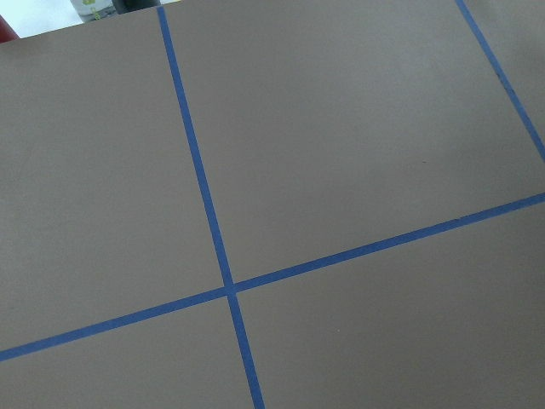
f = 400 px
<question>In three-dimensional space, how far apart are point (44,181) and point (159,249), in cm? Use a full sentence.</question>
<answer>The segment joining point (44,181) and point (159,249) has a length of 16.3 cm.</answer>
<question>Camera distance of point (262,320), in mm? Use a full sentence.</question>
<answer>The camera is separated from point (262,320) by 412 mm.</answer>
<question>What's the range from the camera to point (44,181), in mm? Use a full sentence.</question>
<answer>The camera is separated from point (44,181) by 461 mm.</answer>
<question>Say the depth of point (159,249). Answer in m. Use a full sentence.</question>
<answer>From the lens, point (159,249) is about 0.436 m away.</answer>
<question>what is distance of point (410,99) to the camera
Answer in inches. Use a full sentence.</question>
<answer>The range from the camera to point (410,99) is 19.4 in.</answer>
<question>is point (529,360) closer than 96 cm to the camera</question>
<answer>Yes.</answer>
